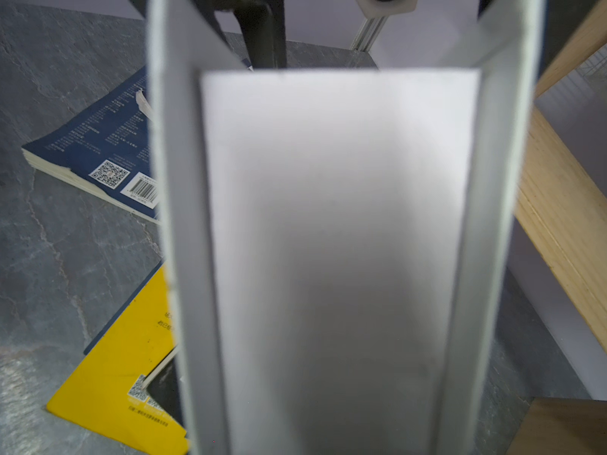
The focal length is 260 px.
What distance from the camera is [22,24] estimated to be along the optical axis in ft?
1.074

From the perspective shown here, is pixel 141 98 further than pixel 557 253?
Yes

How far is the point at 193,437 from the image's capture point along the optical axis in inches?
2.34

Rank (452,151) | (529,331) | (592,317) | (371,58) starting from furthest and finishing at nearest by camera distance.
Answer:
(371,58), (529,331), (592,317), (452,151)

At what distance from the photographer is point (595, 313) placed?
0.174 metres

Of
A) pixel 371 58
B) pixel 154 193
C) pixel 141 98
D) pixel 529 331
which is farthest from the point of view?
pixel 371 58

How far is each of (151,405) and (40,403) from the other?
21.5cm

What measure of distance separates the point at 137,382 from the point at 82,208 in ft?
0.556

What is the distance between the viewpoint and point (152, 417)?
7.9cm

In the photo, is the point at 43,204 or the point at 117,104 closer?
the point at 43,204

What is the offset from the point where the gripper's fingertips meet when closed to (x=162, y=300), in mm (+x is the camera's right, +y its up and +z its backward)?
(-129, -12, -142)

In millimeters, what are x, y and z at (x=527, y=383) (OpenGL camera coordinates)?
(367, -240, -396)

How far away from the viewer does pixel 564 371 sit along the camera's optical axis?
44.5 cm

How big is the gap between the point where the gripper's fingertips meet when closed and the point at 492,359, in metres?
0.444

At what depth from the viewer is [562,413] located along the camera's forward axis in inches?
13.18

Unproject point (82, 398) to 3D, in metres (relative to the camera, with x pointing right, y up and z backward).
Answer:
(-0.153, -0.112, -0.197)

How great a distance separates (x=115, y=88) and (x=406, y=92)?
38.9 centimetres

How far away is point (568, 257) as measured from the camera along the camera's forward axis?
0.598ft

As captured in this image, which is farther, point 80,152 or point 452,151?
point 80,152

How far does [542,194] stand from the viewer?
8.01 inches

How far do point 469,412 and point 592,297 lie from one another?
21.3 centimetres

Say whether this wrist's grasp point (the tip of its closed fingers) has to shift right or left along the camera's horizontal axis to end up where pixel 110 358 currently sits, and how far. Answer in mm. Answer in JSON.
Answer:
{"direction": "left", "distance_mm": 153}

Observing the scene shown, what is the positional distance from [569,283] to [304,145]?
249 mm

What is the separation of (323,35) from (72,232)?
61.1 centimetres

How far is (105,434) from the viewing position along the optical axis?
194 millimetres

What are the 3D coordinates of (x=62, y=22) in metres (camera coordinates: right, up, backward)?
(-0.307, 0.247, -0.348)

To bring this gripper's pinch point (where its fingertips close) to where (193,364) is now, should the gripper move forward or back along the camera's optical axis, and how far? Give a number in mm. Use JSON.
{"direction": "back", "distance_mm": 37}
